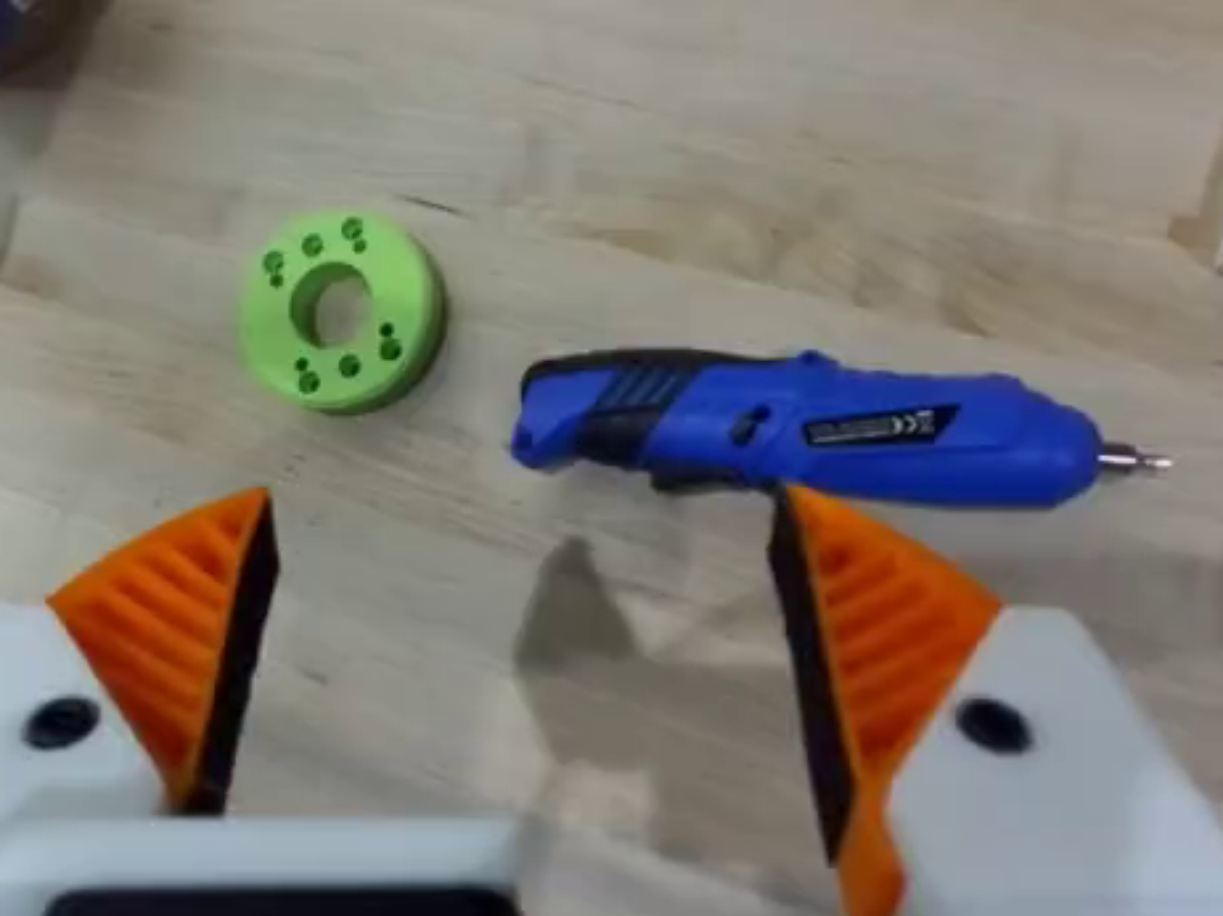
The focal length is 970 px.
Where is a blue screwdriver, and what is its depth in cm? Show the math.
Pixel: (705, 419)
Endpoints: (522, 407), (1132, 445)
Size in pixels = sqrt((1132 - 522)^2 + (445 - 407)^2) = 611 px
Actual size: about 22.1 cm
Distance from the camera = focal length * actual size / size in pixels = 970 * 22.1 / 611 = 35.1 cm
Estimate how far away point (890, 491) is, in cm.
33.8
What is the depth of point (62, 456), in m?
0.457
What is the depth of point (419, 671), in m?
0.403
